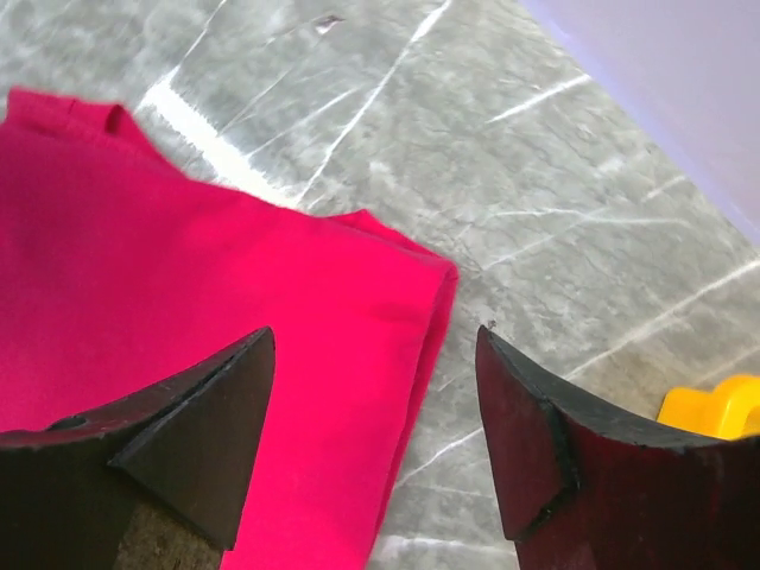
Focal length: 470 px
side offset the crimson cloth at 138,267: left by 5 inches
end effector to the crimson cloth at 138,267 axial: 3 inches
